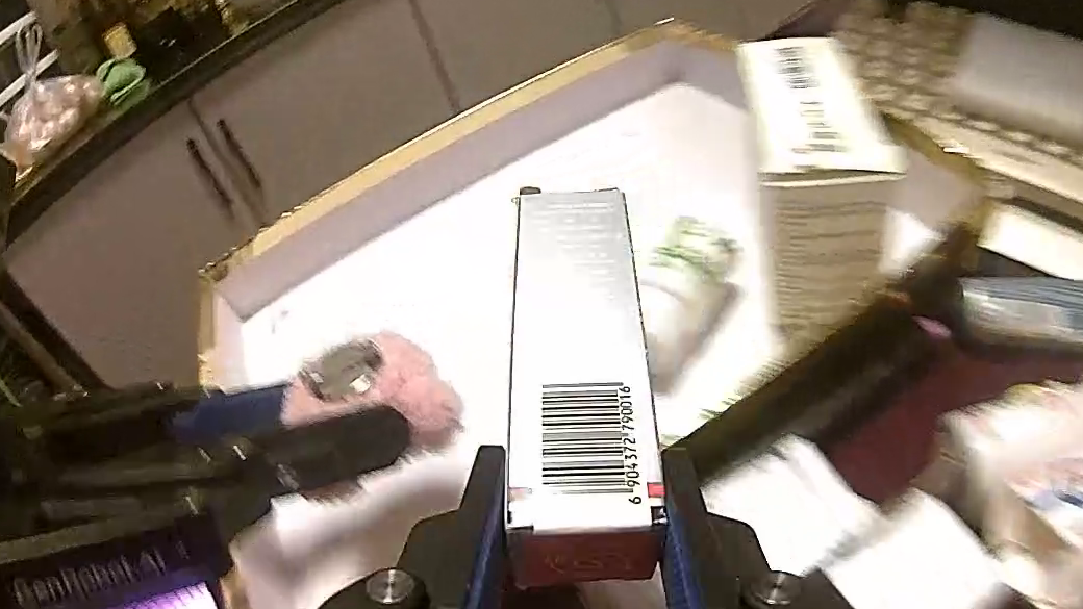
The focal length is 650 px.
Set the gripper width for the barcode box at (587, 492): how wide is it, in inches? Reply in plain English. 1.0 inches or so.
